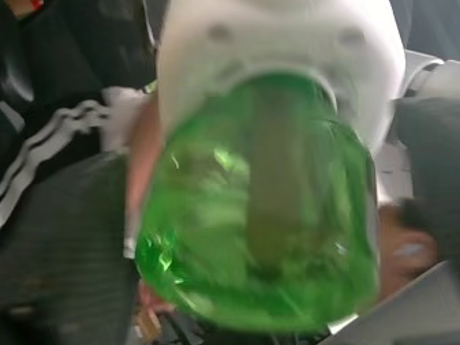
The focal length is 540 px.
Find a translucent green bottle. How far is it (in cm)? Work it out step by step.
Location: (270, 255)
Endpoints: (257, 79), (257, 330)
Apparent size = 330 - 79 = 251 px
Actual size ≈ 4.3 cm
Depth = focal length · actual size / apparent size = 540 · 4.3 / 251 = 9.3 cm
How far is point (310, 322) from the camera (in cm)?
8.8
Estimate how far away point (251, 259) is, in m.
0.089
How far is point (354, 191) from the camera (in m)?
0.091
